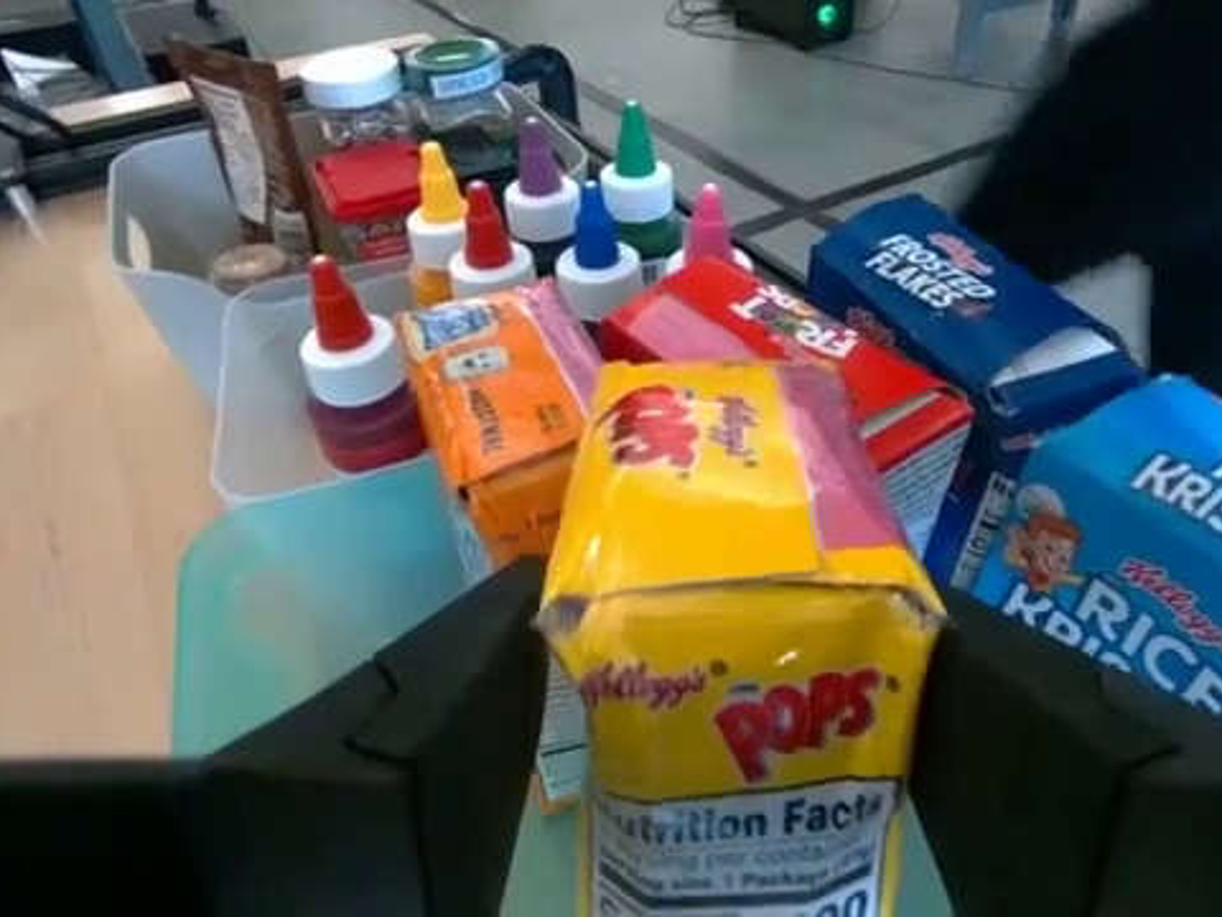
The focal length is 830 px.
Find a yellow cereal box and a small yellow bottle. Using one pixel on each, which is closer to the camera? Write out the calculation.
Yellow cereal box: pixel (739, 615), depth: about 7.8 cm
Small yellow bottle: pixel (434, 225), depth: about 28.2 cm
Comparison: 7.8 < 28.2
Closer: yellow cereal box
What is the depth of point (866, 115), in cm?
275.8
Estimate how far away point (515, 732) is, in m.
0.087
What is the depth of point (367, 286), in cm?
33.4
